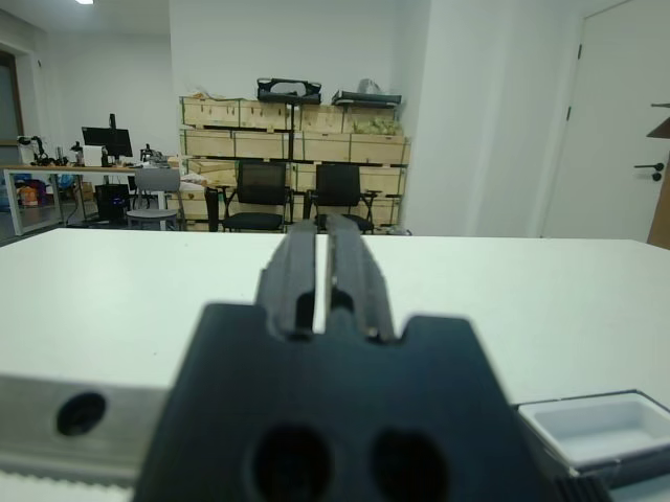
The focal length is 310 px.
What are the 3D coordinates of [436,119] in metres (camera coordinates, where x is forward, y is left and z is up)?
(2.746, -1.060, 1.183)

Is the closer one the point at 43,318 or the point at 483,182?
the point at 43,318

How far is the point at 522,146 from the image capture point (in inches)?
110.41

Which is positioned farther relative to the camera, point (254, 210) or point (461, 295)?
point (254, 210)

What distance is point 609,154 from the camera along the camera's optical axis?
90.54 inches

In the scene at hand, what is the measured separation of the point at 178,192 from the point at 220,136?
67.3 centimetres

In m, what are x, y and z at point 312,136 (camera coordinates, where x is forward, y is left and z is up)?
(2.932, 0.041, 1.105)

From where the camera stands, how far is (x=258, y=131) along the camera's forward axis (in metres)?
2.969

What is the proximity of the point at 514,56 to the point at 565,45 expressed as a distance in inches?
17.97

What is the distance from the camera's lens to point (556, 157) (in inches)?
110.79

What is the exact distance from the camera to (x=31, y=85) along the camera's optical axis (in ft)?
12.420

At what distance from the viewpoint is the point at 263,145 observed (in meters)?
2.982

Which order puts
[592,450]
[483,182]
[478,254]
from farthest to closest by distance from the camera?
[483,182]
[478,254]
[592,450]

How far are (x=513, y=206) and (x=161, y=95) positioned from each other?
165.75 inches

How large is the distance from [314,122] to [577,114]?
2254 millimetres

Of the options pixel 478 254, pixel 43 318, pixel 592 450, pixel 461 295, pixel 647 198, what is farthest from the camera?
pixel 647 198

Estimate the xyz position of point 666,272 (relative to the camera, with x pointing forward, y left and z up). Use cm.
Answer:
(56.9, -67.1, -3.8)

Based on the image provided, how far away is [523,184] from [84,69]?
5.175 meters

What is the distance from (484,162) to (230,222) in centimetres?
234.6

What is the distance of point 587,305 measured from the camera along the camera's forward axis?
15.76 inches

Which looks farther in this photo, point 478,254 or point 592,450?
point 478,254

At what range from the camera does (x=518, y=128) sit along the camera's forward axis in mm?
2762

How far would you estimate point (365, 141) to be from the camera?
294.2cm
